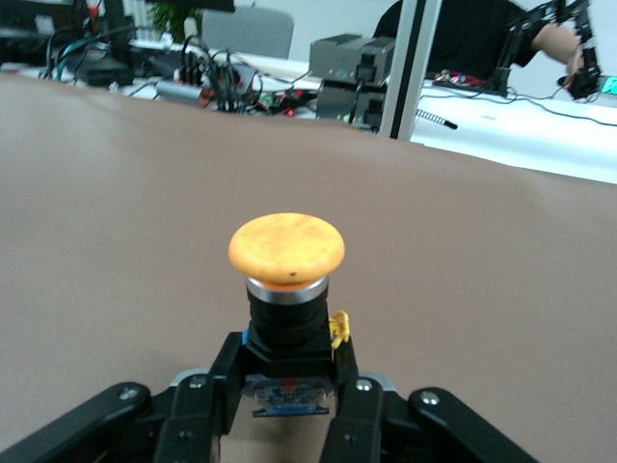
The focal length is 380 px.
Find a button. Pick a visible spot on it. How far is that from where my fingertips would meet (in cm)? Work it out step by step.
Where the fingertips would meet: pixel (288, 377), depth: about 16.4 cm
Button: pixel (287, 252), depth: about 11.7 cm
Ahead = object depth - fingertip depth = 11.7 - 16.4 = -4.7 cm
Right of the fingertips: about 0.3 cm
Down from the fingertips: about -5.7 cm
Distance = sqrt(ahead^2 + right^2 + down^2) = sqrt((-4.7)^2 + 0.3^2 + (-5.7)^2) = 7.4 cm
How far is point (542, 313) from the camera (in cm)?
24.2
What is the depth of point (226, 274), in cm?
25.1
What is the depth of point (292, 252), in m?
0.118
